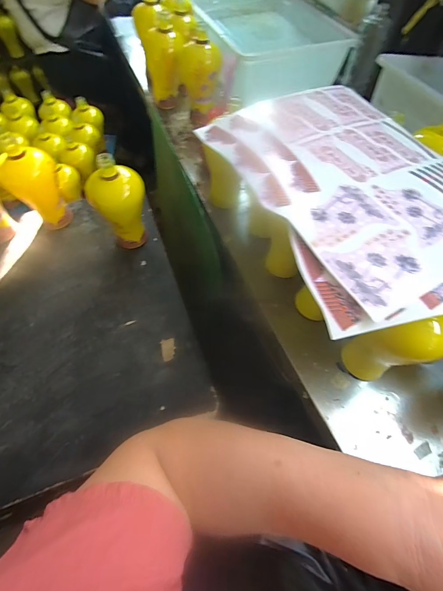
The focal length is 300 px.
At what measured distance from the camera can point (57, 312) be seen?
615 mm

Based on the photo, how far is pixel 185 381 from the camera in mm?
552

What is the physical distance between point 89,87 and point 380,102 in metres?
1.219

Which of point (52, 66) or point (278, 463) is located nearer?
point (278, 463)

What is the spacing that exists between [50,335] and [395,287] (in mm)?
595

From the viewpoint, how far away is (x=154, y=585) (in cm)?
17.7

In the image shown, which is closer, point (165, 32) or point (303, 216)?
point (303, 216)

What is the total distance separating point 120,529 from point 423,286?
1.125ft

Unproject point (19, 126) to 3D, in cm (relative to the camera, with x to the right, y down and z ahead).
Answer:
(-70.6, -59.1, 104.5)

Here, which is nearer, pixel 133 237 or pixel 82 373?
pixel 82 373

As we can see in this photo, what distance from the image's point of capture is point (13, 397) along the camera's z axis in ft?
1.739

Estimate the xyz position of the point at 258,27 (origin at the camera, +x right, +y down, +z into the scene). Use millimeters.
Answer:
(138, -985, 1097)

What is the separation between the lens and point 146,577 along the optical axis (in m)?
0.177

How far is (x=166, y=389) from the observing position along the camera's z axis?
54.2cm

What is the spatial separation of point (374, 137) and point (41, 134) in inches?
41.18

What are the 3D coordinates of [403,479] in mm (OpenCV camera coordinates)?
(116, 118, 191)

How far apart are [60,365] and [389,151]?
0.661 metres

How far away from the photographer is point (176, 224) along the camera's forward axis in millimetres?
1027

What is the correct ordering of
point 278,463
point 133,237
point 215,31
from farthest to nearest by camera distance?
point 215,31 → point 133,237 → point 278,463

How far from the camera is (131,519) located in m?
0.197

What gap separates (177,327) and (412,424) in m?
0.427

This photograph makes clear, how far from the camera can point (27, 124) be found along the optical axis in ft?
3.475

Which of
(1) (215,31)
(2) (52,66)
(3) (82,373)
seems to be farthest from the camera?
(2) (52,66)
